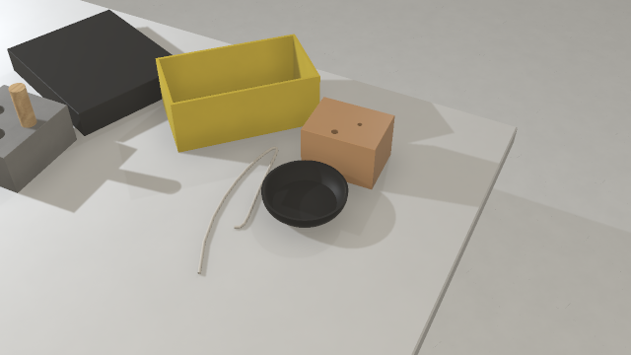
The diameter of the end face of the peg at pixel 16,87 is 19 mm.
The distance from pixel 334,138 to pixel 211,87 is 242 mm.
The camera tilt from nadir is 47°.
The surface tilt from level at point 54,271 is 0°.
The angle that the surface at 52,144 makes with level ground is 90°.
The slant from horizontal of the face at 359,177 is 90°.
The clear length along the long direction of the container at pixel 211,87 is 186 mm.
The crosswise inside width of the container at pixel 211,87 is 100 mm.
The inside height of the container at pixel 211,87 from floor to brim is 73 mm.
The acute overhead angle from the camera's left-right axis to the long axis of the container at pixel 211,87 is 19°.
